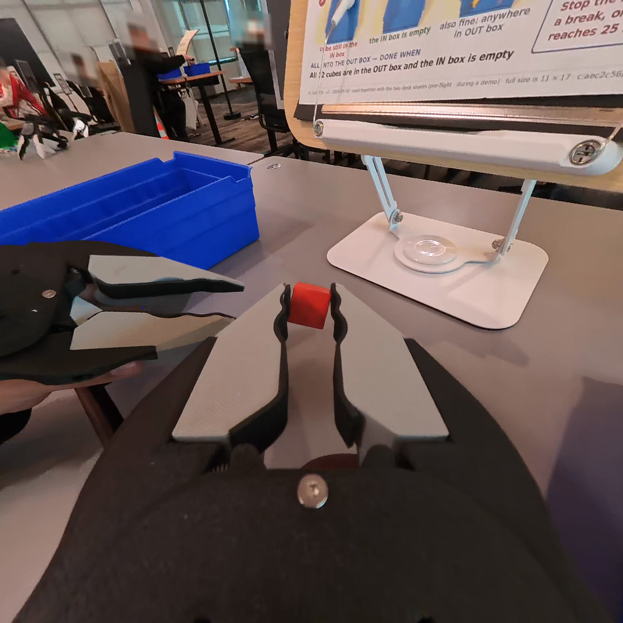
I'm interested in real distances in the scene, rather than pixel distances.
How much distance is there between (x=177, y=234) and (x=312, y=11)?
0.25 m

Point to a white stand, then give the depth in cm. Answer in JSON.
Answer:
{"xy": [439, 268], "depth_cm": 30.3}

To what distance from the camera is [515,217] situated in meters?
0.23

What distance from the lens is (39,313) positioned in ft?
0.47

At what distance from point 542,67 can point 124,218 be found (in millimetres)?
511

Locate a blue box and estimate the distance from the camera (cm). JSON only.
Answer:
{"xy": [188, 208], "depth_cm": 30.4}

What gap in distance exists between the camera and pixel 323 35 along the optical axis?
0.23m

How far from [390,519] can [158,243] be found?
33.5 centimetres

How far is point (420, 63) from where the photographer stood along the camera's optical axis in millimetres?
188

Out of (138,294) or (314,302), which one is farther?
(138,294)

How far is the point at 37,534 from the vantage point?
0.17m

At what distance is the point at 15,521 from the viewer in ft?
0.60

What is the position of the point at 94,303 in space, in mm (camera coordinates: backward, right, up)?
(-184, -153, 6)

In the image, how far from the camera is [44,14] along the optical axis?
15.425 ft

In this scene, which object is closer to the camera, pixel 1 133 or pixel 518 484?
pixel 518 484

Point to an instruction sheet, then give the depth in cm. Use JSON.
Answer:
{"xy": [439, 49], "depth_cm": 17.8}

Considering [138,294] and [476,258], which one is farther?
[476,258]

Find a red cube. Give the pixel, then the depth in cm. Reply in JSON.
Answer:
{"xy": [308, 308], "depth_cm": 14.4}

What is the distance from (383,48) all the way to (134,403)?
35.9 cm

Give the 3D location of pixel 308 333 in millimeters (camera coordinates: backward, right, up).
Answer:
(-269, -3, -22)

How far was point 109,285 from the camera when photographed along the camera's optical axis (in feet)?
0.55
